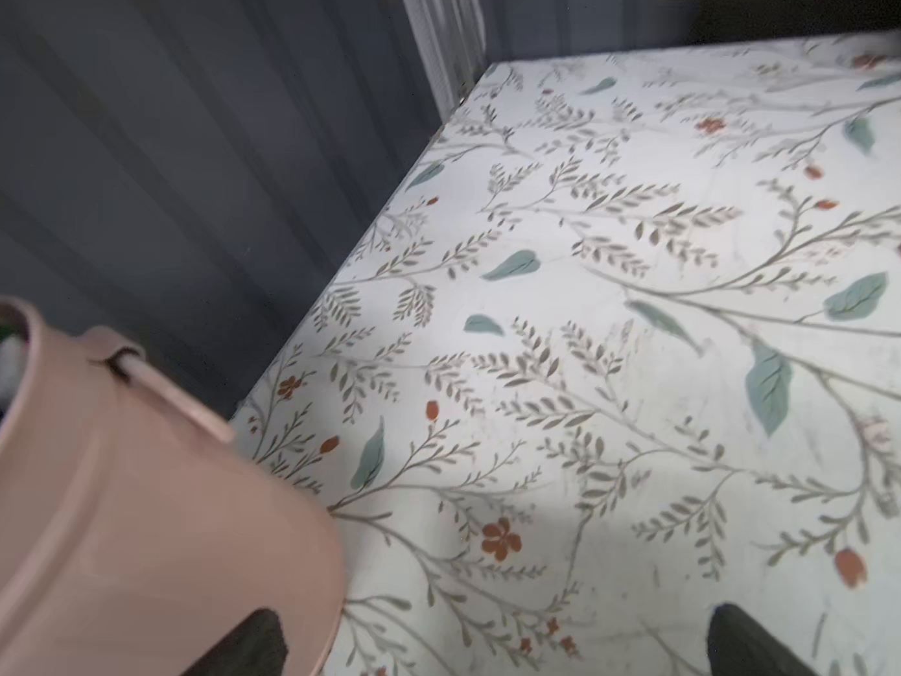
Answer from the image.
Align with the pink cup seen at [72, 532]: left or right? Answer: Left, no doubt.
In the camera's picture, would you move the gripper up or down to point at the pink cup seen at [72, 532]? Answer: In the picture, up.
